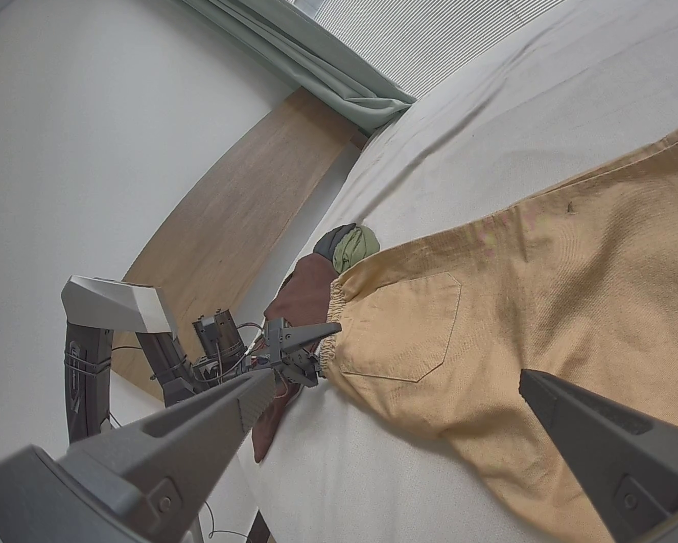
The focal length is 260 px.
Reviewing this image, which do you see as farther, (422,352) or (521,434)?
(422,352)

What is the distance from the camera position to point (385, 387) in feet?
0.804

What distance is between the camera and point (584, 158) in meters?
0.185

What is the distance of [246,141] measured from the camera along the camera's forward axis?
1.055m

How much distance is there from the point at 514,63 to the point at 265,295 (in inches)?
42.54

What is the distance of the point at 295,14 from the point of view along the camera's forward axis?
2.848 ft

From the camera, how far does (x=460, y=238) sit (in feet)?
0.865

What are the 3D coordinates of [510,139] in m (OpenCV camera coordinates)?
(0.255, -0.199, 0.314)

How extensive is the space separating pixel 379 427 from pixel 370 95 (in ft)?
4.248

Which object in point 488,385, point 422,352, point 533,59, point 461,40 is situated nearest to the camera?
point 488,385

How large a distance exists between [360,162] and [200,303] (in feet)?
2.733

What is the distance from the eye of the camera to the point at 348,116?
119.5 centimetres

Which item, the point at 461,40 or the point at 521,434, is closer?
the point at 521,434

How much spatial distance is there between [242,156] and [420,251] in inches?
39.32

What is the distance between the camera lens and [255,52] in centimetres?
110.5

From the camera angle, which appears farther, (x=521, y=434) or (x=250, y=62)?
(x=250, y=62)

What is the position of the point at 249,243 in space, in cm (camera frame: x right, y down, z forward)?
(-34.1, -9.9, 99.7)

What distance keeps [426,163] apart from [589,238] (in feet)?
1.429

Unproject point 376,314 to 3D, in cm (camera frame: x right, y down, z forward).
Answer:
(4.5, 5.4, 32.9)

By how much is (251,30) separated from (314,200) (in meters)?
0.926

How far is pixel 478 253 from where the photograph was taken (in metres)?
0.244

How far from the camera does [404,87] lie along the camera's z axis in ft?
3.477

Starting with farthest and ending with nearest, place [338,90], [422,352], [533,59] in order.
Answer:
1. [338,90]
2. [533,59]
3. [422,352]
